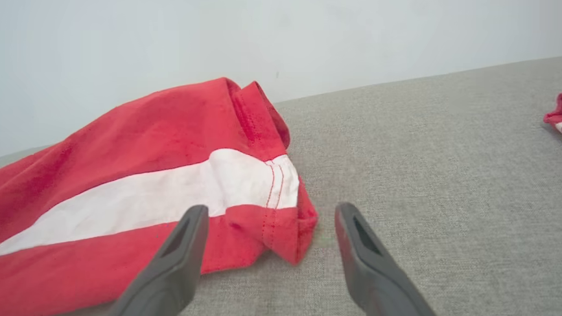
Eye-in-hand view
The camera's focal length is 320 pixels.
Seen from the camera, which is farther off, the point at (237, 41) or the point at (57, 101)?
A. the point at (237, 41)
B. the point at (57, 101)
B.
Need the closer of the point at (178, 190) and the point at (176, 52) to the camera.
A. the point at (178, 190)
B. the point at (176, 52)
A.
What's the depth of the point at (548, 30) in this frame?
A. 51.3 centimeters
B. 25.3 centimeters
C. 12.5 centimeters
A.
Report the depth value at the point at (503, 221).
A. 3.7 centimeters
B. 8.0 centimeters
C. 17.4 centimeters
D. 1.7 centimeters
C.
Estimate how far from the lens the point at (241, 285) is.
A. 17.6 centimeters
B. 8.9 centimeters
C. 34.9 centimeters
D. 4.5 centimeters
A.
